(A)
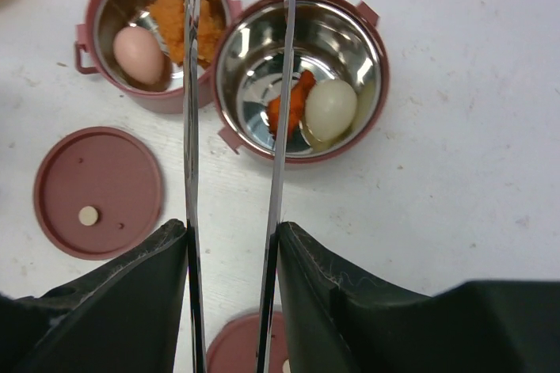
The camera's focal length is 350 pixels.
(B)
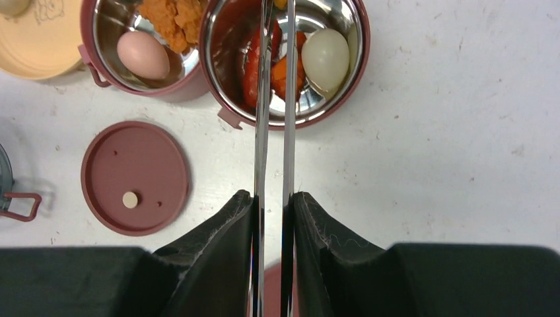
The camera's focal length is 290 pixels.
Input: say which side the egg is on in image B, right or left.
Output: left
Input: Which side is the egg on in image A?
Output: left
